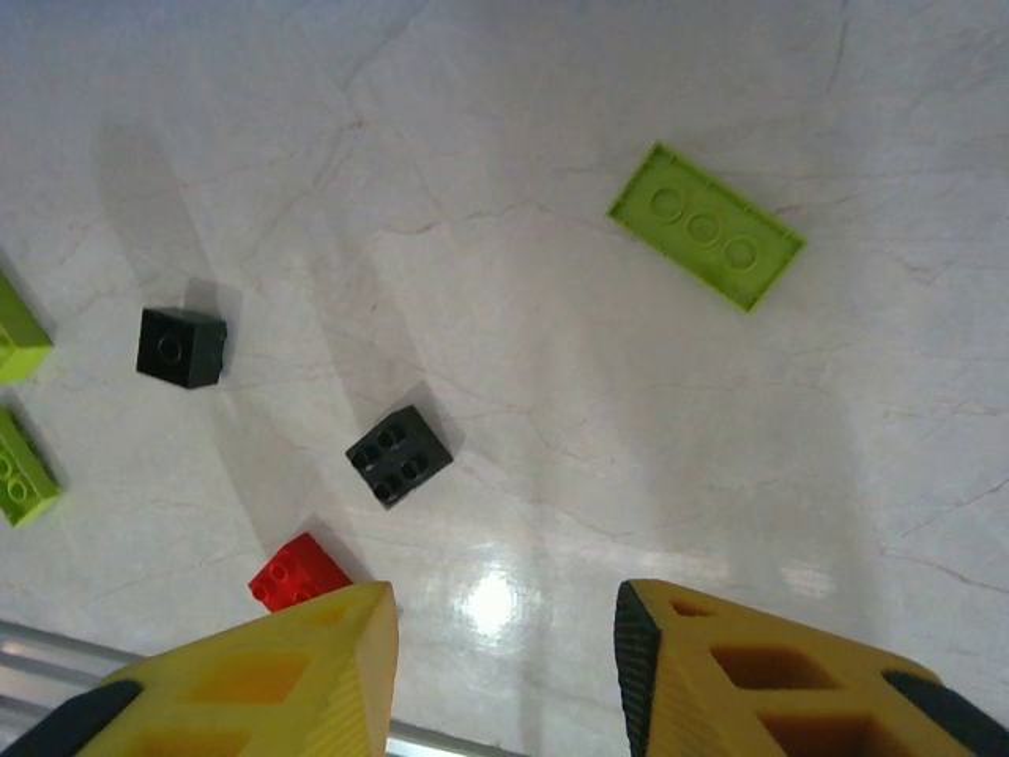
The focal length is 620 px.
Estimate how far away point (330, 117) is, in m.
0.268
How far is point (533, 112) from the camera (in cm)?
24.4
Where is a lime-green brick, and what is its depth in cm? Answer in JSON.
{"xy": [26, 343], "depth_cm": 31.9}
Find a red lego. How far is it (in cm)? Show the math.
Pixel: (300, 574)
Edges: (268, 608), (327, 555)
Size in the image = √((327 − 268)² + (608 − 555)²) = 79 px
True size ≈ 3.6 cm
Distance = focal length × true size ÷ size in the image = 620 × 3.6 ÷ 79 = 28.3 cm
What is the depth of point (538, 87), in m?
0.242
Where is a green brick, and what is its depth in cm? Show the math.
Pixel: (673, 205)
Edges: (633, 177), (776, 275)
Size in the image = √((776 − 633)² + (275 − 177)²) = 173 px
True size ≈ 6.2 cm
Distance = focal length × true size ÷ size in the image = 620 × 6.2 ÷ 173 = 22.2 cm
